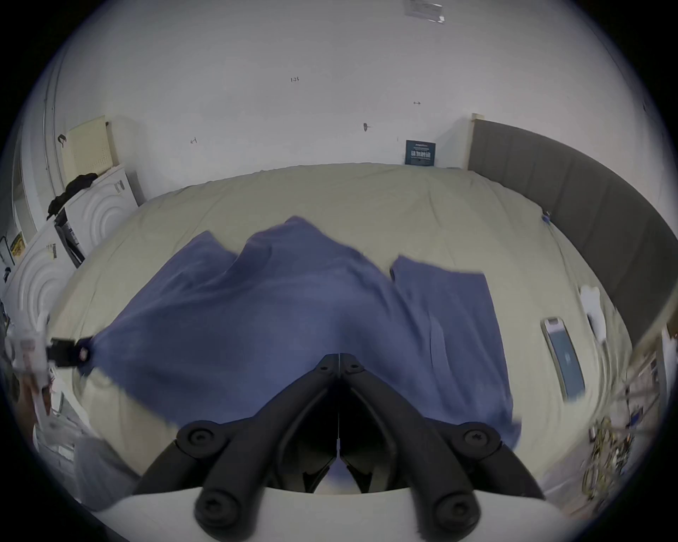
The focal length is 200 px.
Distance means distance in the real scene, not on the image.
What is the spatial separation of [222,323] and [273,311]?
0.073 meters

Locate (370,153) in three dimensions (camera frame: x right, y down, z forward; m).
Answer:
(0.167, -0.636, 0.953)

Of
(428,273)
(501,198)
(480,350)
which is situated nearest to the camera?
(480,350)

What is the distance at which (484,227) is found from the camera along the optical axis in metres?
0.401

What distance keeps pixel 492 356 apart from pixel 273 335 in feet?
0.912

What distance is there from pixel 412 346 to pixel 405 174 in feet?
2.246

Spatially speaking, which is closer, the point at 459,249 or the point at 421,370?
the point at 421,370

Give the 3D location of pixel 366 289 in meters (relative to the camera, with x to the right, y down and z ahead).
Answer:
(0.038, 0.025, 0.273)

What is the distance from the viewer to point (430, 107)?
754mm

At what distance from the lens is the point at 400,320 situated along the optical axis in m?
0.239

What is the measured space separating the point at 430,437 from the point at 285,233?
37.6 cm

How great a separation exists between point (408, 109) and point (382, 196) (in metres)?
0.718

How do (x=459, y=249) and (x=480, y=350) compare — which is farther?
(x=459, y=249)

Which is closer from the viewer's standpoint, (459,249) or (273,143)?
(459,249)

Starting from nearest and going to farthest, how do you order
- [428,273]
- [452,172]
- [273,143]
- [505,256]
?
[428,273] → [505,256] → [452,172] → [273,143]

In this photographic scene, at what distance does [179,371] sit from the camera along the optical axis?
173 mm

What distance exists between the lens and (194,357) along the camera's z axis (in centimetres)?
19.0

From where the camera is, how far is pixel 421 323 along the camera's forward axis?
23.3 centimetres

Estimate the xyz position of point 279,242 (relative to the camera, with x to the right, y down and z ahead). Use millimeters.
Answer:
(-109, -52, 350)

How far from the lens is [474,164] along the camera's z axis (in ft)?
2.598

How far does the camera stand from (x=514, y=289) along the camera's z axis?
0.268m

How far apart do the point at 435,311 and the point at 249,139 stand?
1.160 m

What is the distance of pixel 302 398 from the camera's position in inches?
2.67
